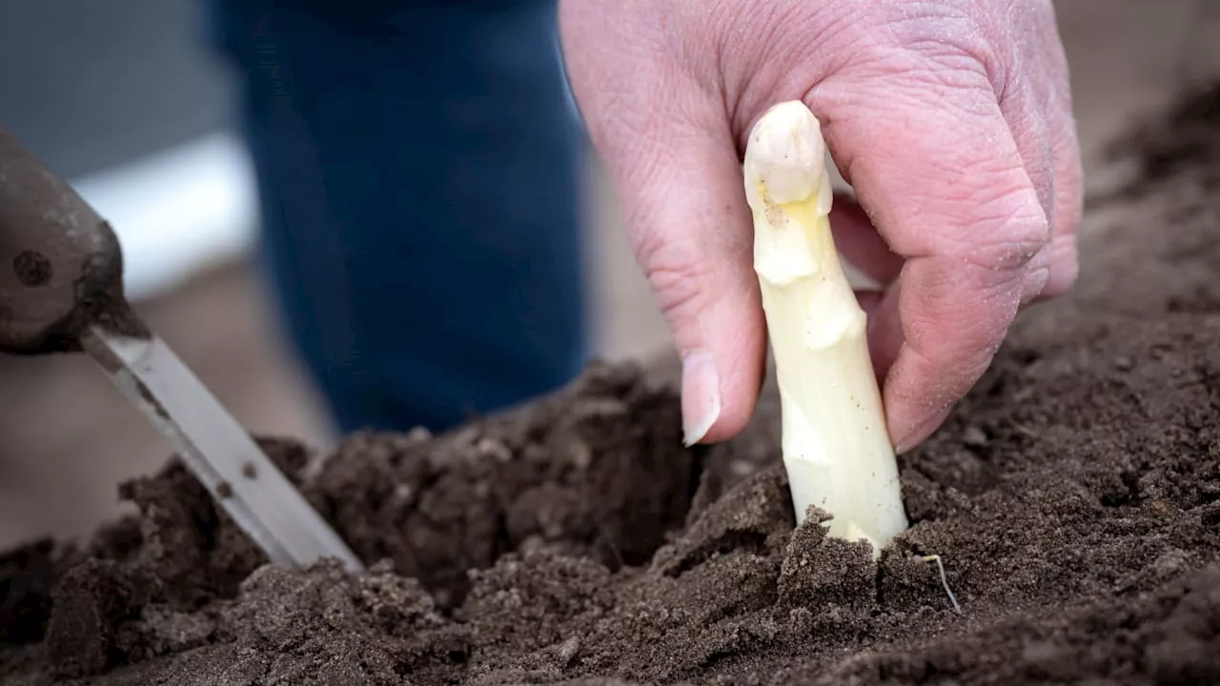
Prompt: Is the breadth of the white asparagus spear smaller than 0.9 cm? Return a boolean.
Response: false

Prompt: Find the distance between the metal blade at (217, 451) and the white asparagus spear at (818, 335).
Response: about 13.7 cm

